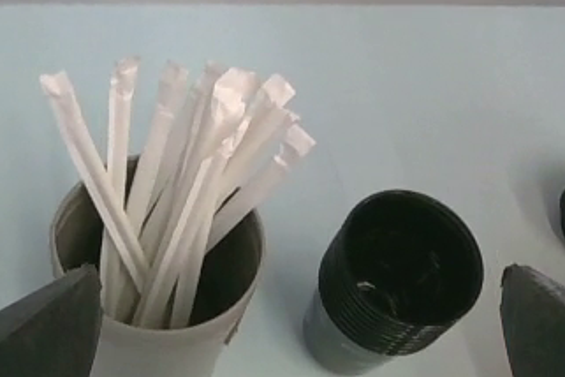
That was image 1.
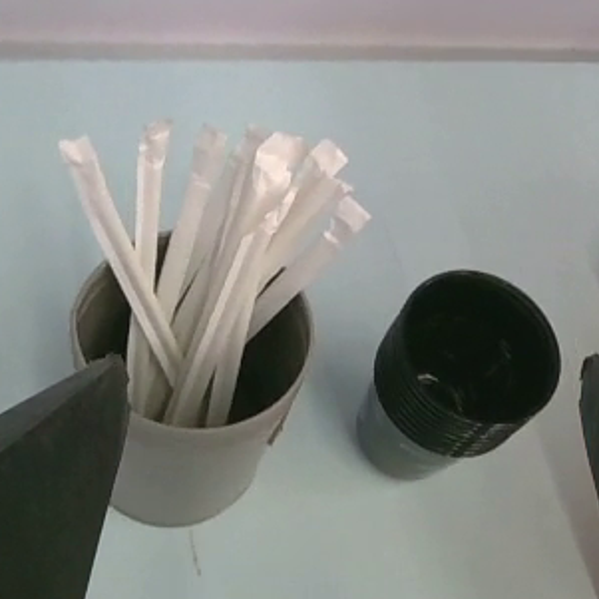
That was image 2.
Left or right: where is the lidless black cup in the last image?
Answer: right
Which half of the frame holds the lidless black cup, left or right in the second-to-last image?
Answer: right
